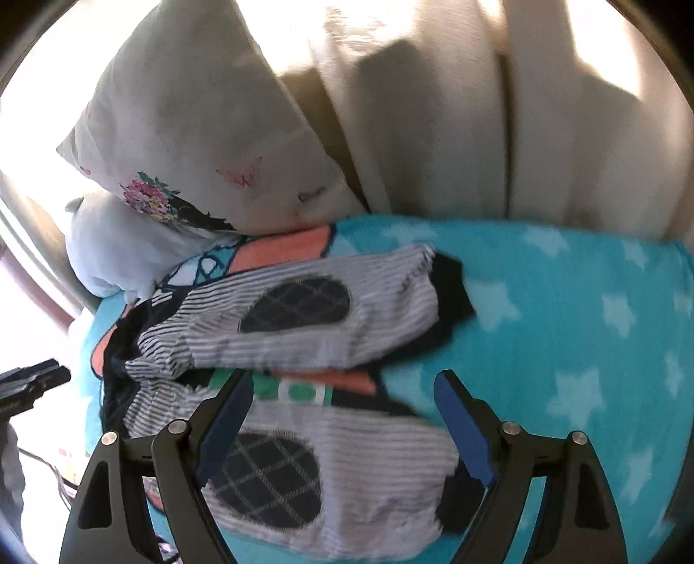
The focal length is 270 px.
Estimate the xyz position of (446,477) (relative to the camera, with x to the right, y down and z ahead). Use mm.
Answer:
(64, 111, 129)

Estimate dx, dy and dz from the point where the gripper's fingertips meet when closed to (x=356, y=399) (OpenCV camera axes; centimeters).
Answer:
(0.9, 3.7, 5.5)

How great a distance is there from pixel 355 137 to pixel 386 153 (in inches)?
1.75

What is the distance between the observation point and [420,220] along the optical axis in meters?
0.267

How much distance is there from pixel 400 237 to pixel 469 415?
0.211 m

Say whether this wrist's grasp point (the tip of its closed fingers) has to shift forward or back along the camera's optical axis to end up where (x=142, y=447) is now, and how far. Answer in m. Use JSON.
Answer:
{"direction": "back", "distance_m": 0.072}

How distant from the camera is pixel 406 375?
0.184 m

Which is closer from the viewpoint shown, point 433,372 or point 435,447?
point 435,447

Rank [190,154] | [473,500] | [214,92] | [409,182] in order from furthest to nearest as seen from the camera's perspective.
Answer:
[409,182] → [190,154] → [214,92] → [473,500]

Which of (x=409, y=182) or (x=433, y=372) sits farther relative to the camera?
(x=409, y=182)

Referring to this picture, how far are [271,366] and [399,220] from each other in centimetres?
19.6

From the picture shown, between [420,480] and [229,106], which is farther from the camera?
[229,106]

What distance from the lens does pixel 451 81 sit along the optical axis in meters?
0.176

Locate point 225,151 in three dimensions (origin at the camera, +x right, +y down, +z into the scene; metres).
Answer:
(-0.112, -0.140, 0.209)

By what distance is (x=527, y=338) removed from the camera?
0.546 feet

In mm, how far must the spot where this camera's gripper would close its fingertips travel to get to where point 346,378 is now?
71

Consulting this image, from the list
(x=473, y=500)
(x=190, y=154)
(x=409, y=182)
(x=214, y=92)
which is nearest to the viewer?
(x=473, y=500)

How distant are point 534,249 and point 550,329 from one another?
0.280 feet

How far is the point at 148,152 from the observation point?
0.201 m

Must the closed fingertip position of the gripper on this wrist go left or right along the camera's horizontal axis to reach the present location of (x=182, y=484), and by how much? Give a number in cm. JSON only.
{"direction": "left", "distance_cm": 4.2}

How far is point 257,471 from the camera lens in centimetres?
16.5

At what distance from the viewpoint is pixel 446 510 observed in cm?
11.5

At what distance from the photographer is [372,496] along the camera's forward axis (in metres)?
0.137

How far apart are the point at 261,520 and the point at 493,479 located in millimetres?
179

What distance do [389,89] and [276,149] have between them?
127 mm

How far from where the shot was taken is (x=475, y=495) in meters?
0.115

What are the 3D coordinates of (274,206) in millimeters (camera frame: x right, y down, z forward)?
(-80, -108, 293)
